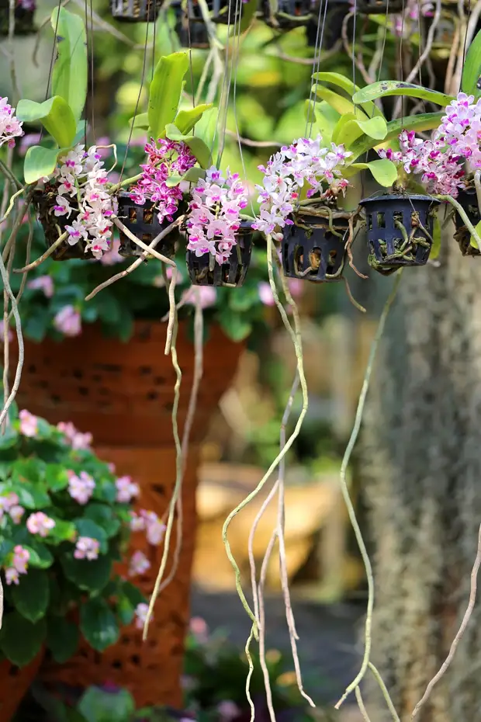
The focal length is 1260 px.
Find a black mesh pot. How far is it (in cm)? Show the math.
Location: (399, 230)
Opposite edges: (388, 272), (407, 195)
Span in pixels = sqrt((407 - 388)**2 + (272 - 195)**2) = 79 px
Physical span ~ 8.7 cm
Distance = focal length * physical span / span in pixels = 1260 * 8.7 / 79 = 138.8 cm
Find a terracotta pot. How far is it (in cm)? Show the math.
Location: (124, 384)
Opposite edges: (19, 389), (231, 377)
Span in pixels = sqrt((231 - 19)**2 + (389 - 377)**2) = 212 px
Physical span ~ 38.9 cm
Distance = focal length * physical span / span in pixels = 1260 * 38.9 / 212 = 231.2 cm
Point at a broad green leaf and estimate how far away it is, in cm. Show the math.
Location: (70, 60)
Opposite edges: (64, 8), (76, 120)
Span in pixels = sqrt((76 - 64)**2 + (120 - 8)**2) = 113 px
Physical span ~ 13.1 cm
Distance = focal length * physical span / span in pixels = 1260 * 13.1 / 113 = 146.1 cm
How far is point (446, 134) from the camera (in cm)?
134.6
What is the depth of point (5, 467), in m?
1.959
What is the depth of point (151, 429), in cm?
230.5
